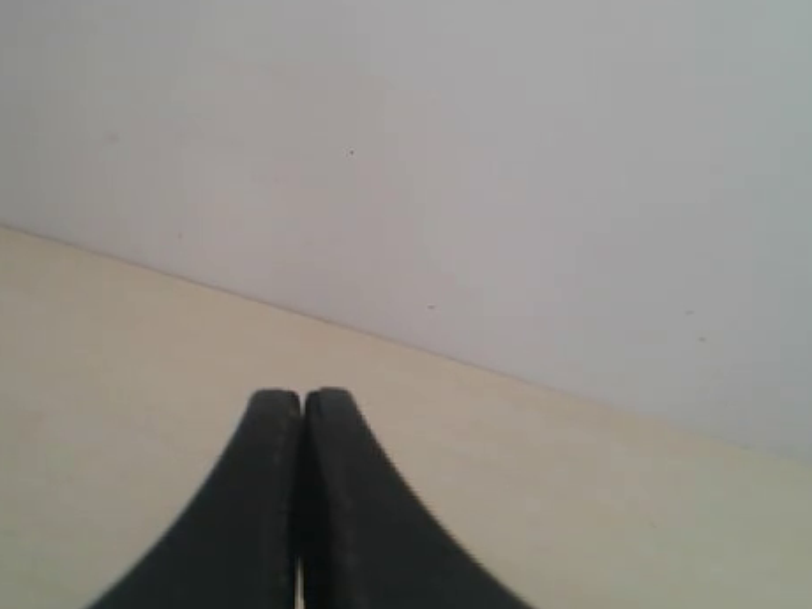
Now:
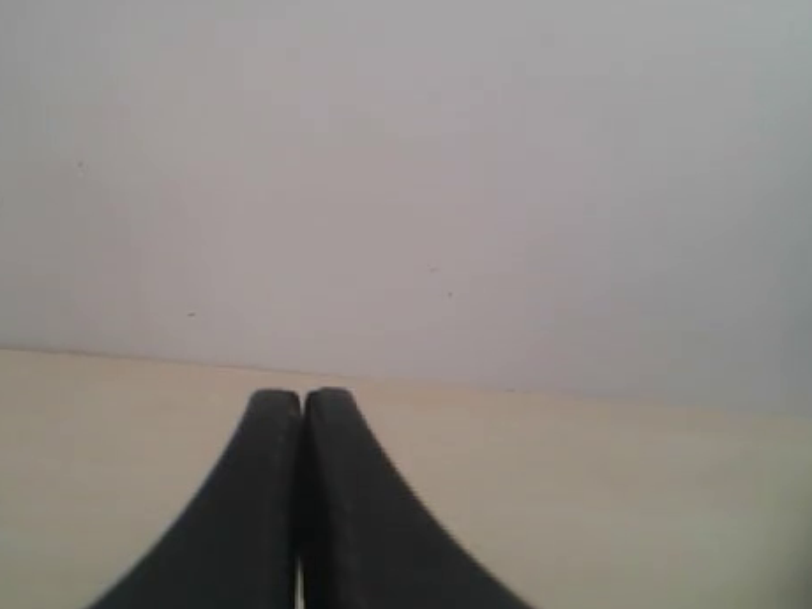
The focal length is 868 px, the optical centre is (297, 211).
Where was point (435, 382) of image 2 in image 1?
[668, 421]
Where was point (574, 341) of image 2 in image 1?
out of view
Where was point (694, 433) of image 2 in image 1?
out of view
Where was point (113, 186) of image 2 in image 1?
[383, 178]
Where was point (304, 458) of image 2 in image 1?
on the gripper
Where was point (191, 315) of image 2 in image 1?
[434, 307]
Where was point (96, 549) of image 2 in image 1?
hidden
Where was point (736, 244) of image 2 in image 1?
out of view
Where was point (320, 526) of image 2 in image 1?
on the gripper
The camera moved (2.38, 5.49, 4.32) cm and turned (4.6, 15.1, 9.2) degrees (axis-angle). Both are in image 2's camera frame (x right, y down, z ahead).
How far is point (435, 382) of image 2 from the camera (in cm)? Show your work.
Same point in image 1: (668, 421)
Lens distortion: small
Corrected for the turn = (668, 421) rotated by (-4.6, -15.1, -9.2) degrees = (457, 436)
Parallax in y = 436 - 382 = 54 px
Pixels from centre = 436 - 211 = 225 px
Depth = (focal length * move down - pixels from centre * move ahead) / parallax = (868 * 5.49 - 225 * 4.32) / 54 = (4765.32 - 972) / 54 = 3793.32 / 54 = 70.2 cm
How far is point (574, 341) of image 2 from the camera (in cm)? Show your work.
Same point in image 1: out of view, so can't triangulate
Estimated depth ~ 70.3 cm
